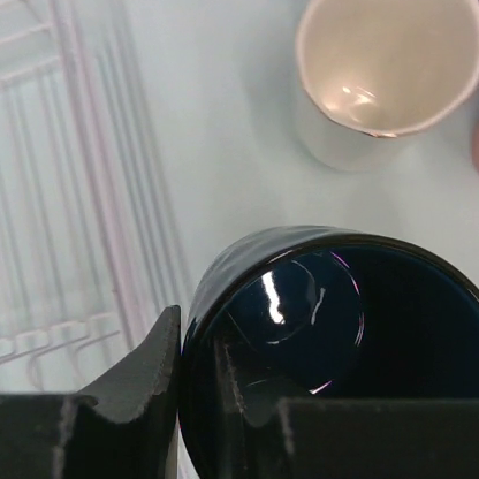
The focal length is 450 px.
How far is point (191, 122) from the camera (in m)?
0.327
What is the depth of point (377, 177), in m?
0.305
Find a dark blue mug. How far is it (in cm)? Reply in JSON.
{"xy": [355, 314], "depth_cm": 18.3}
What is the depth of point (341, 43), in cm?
25.4
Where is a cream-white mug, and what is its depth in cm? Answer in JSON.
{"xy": [392, 59], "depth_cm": 25.5}
